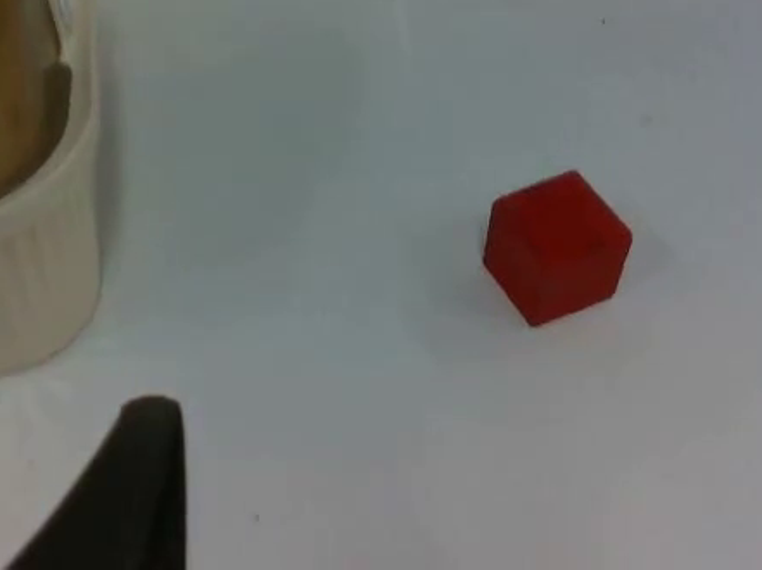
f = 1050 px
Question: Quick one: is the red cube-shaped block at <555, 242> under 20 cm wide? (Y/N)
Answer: Y.

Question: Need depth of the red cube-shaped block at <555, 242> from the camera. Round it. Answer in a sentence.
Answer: The distance between the lens and the red cube-shaped block at <555, 242> is 52 cm.

